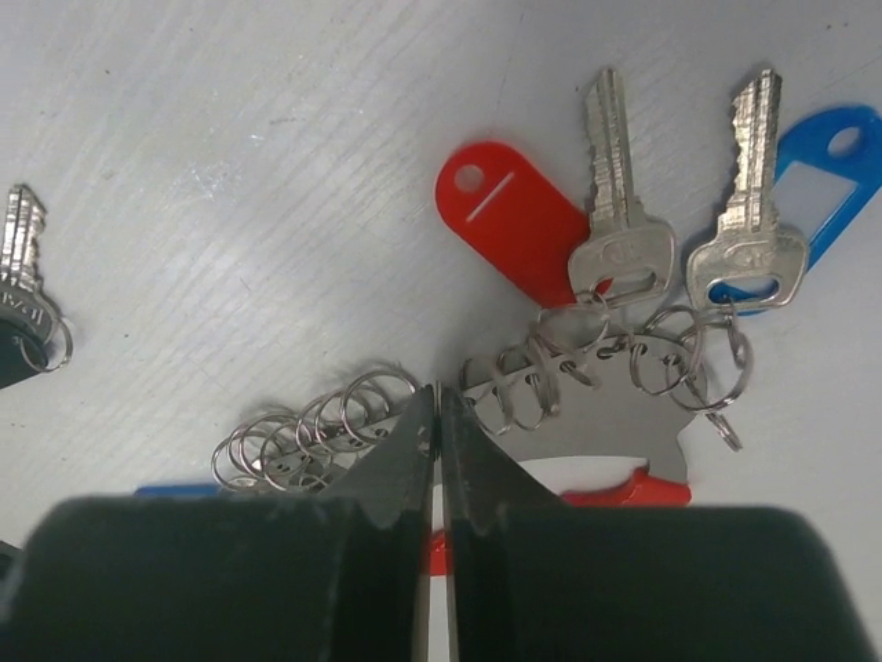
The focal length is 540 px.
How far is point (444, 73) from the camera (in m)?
0.105
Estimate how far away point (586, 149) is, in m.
0.111
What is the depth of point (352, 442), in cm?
17.2
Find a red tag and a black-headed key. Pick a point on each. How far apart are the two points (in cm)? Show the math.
Red tag: at (510, 222), depth ~ 12.0 cm
Black-headed key: at (21, 324), depth ~ 15.5 cm
Difference across the image ~ 14.0 cm
Depth difference = 15.5 - 12.0 = 3.5 cm
Total distance = sqrt(difference across the image**2 + depth difference**2) = sqrt(14.0**2 + 3.5**2) = 14.4 cm
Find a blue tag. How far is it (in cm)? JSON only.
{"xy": [830, 166], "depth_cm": 10.7}
